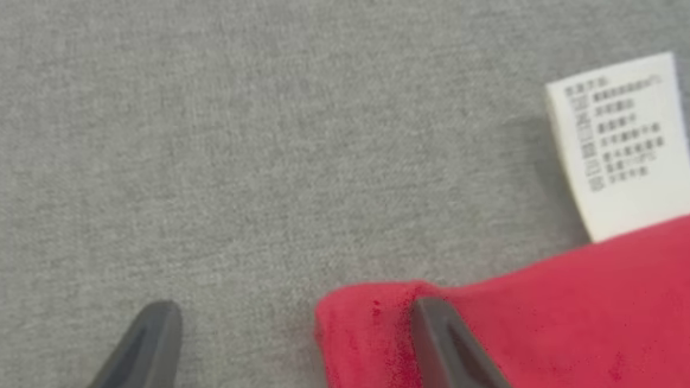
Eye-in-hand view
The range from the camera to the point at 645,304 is 4.5 in.
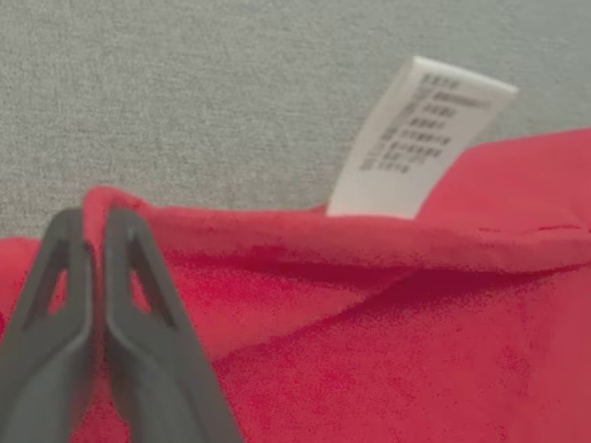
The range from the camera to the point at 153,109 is 8.4 in.
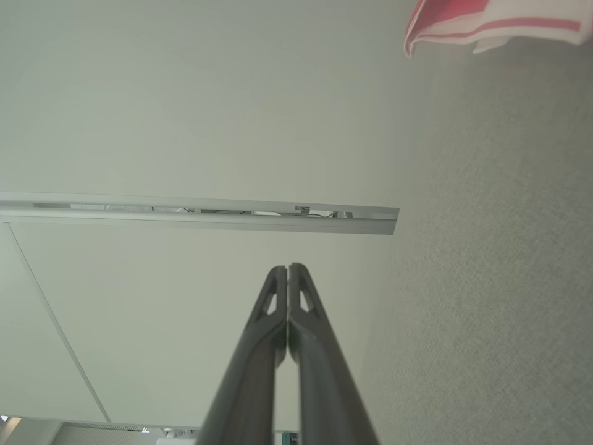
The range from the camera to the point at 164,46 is 24.1 in.
